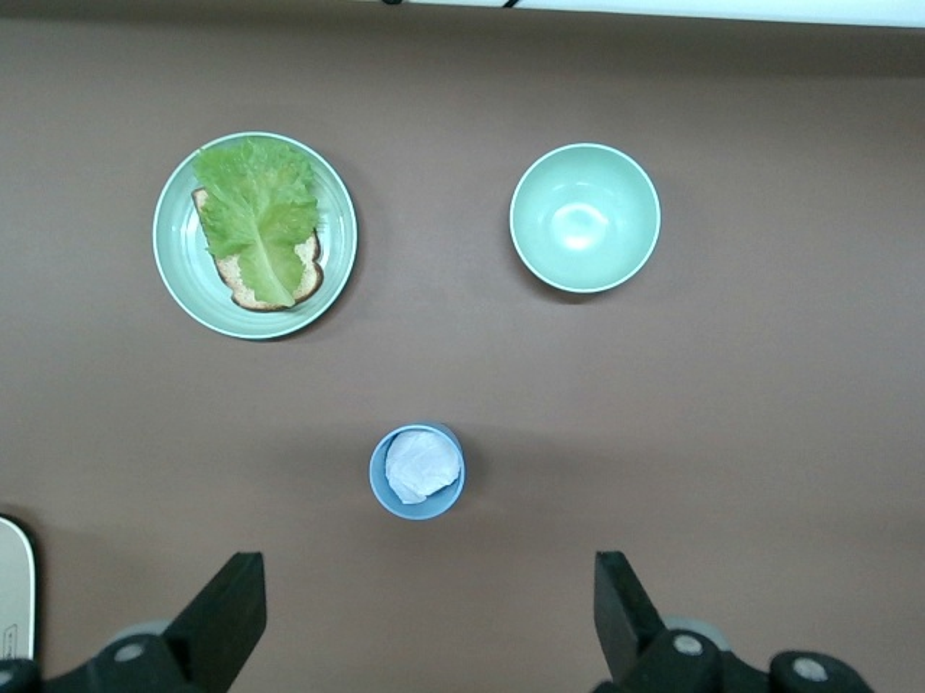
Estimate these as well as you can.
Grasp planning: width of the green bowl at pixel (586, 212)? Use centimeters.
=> 13.3 cm
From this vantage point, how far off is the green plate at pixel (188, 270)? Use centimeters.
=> 55.0 cm
